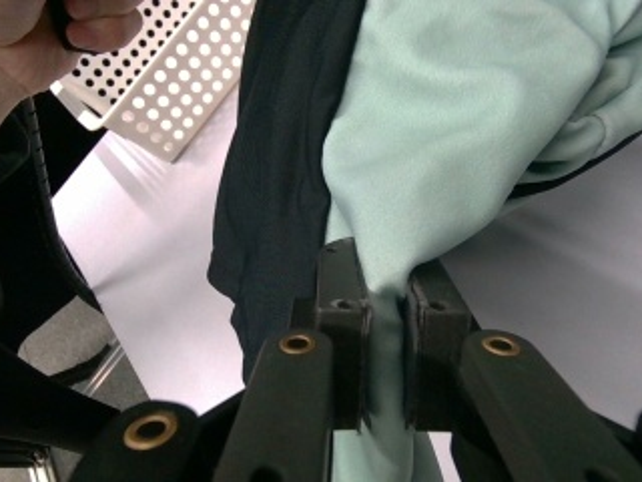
**camera to point (632, 340) longer than camera to the basket located at (169, 81)?**
no

**Distance of point (470, 428) from the lens?**
Roughly 6cm from the viewpoint.

**Seen from the camera, which is farther off, point (293, 316) or point (622, 171)?**
The farther one is point (622, 171).

**Along the viewing direction, how far away is point (111, 97)?**
Estimated at 48cm.

**For this image, determine the depth of point (189, 380).**
Roughly 29cm from the viewpoint.

**What's the camera's distance to point (476, 157)?**
8cm.

**Kindly provide the distance between point (632, 340) and the basket located at (169, 81).**
Around 36cm, point to point.

**Between point (293, 316) and point (622, 171), what's the distance?**
Roughly 19cm.

